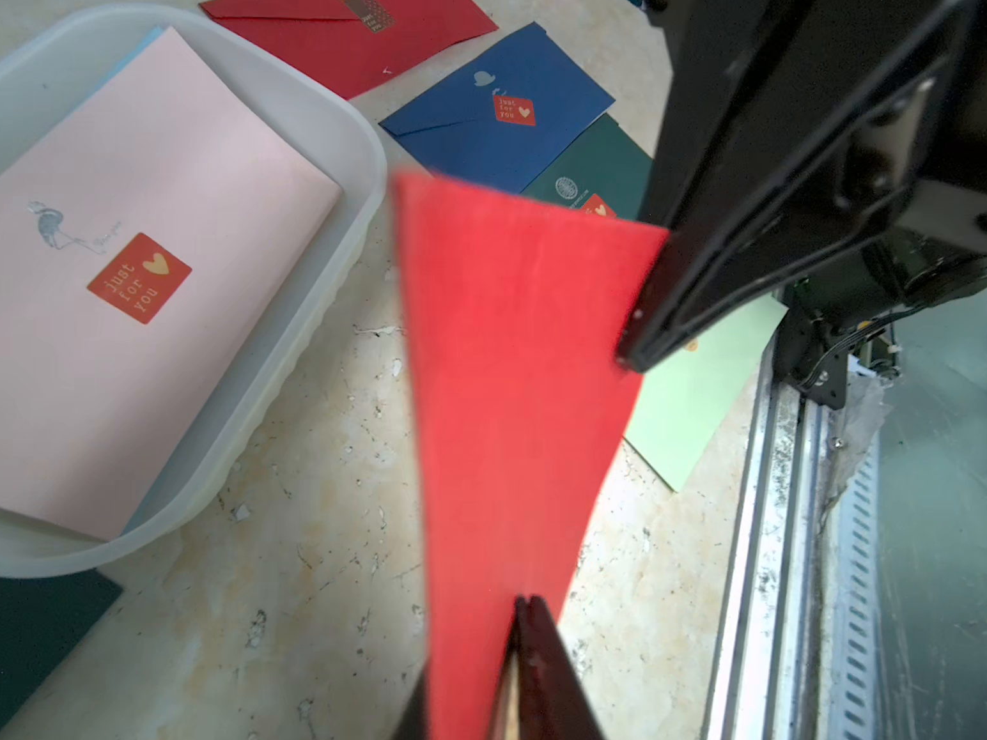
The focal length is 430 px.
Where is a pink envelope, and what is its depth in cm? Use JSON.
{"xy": [96, 285], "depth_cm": 21.0}
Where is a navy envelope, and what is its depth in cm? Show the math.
Pixel: (445, 126)
Edges: (456, 70), (548, 165)
Size in pixels = √((548 - 456)² + (165 - 70)²) = 132 px
Actual size ≈ 11.2 cm
Distance = focal length × actual size / size in pixels = 430 × 11.2 / 132 = 36.5 cm
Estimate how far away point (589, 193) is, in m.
0.378
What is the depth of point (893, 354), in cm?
42.6
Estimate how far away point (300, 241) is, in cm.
27.9
